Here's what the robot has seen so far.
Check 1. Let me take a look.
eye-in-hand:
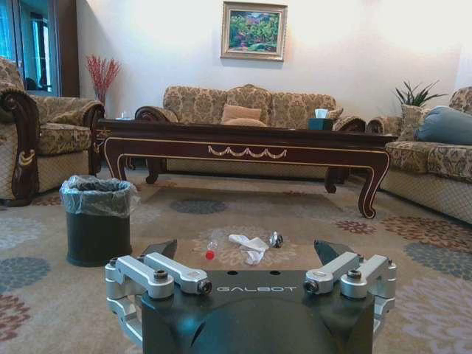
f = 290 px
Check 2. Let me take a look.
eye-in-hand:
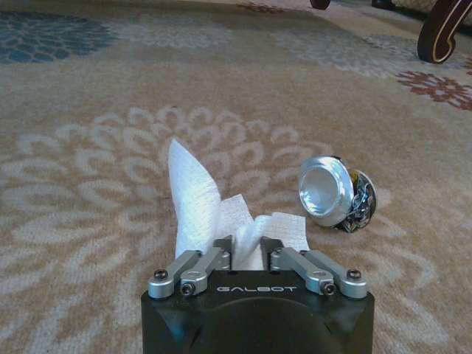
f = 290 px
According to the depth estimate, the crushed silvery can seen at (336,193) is 0.25 m from the camera.
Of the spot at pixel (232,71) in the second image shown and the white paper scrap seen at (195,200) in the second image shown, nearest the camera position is the white paper scrap seen at (195,200) in the second image shown.
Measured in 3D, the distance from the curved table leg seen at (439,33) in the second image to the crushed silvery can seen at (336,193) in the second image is 0.80 m.
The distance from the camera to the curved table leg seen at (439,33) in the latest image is 0.77 m.
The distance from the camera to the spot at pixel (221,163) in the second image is 0.34 m.
